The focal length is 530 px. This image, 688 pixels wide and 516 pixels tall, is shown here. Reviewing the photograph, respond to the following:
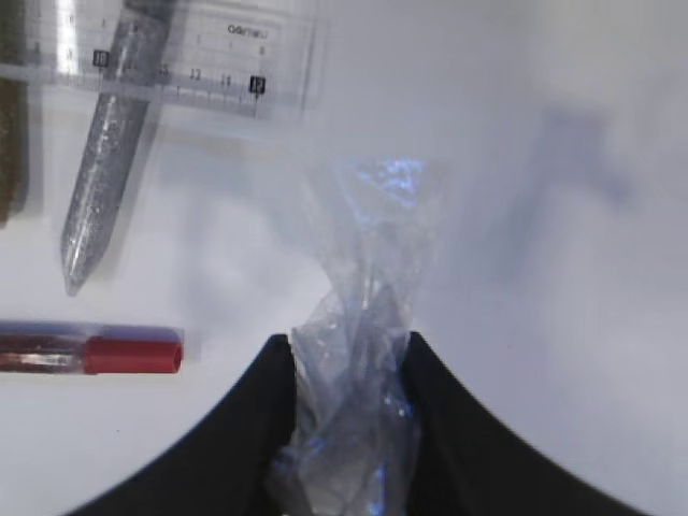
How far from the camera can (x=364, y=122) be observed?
19.3cm

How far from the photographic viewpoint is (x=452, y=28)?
187mm

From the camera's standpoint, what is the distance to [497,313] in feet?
0.685

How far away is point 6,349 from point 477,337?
0.584 ft

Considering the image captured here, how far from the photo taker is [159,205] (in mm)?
198

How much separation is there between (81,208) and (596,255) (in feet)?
0.633

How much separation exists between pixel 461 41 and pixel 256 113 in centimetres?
7.7

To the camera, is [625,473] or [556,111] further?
[625,473]

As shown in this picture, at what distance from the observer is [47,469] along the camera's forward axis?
8.54 inches

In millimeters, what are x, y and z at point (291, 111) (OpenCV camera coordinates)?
(-20, -45, 189)

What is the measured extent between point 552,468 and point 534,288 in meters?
0.146

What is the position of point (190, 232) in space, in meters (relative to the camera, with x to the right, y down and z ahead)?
(-0.059, -0.002, 0.200)

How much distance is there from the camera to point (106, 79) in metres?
0.183

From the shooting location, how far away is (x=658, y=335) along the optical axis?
0.696 ft

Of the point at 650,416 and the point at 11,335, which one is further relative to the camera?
the point at 650,416

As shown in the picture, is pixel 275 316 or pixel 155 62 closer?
pixel 155 62

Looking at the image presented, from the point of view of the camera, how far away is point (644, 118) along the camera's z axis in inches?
7.65

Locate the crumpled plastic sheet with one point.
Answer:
(371,270)
